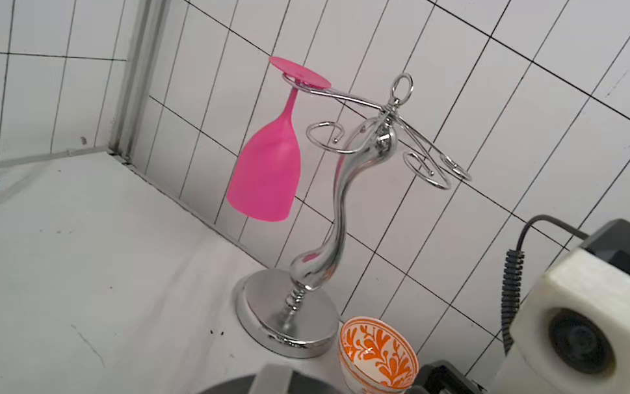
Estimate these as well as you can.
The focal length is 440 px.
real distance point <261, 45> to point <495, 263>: 487 mm
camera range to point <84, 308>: 543 mm
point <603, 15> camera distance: 522 mm
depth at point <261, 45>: 728 mm
